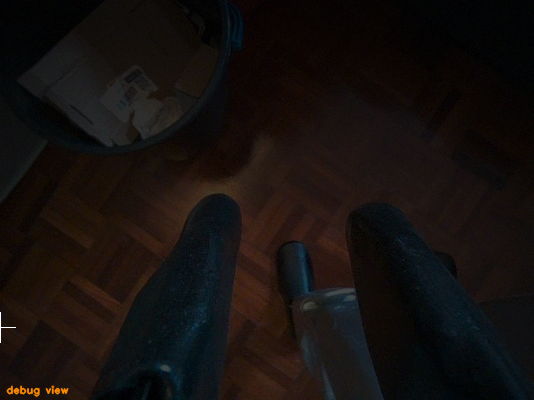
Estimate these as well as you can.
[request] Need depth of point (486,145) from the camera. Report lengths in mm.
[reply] approx. 656 mm
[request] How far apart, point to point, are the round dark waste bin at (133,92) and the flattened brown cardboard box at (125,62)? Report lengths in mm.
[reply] approx. 43 mm
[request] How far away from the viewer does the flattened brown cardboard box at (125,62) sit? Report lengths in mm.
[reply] approx. 500 mm
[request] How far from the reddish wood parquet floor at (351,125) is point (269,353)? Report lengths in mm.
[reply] approx. 480 mm
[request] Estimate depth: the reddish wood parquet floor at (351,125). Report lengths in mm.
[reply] approx. 665 mm
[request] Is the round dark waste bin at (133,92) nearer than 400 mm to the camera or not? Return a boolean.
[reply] false
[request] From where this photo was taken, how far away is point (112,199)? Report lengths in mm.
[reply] approx. 675 mm
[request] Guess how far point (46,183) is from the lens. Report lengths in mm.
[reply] approx. 679 mm
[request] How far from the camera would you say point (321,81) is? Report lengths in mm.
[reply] approx. 666 mm
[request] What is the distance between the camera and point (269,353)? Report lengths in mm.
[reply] approx. 661 mm
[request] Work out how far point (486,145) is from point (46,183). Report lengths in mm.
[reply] approx. 886 mm
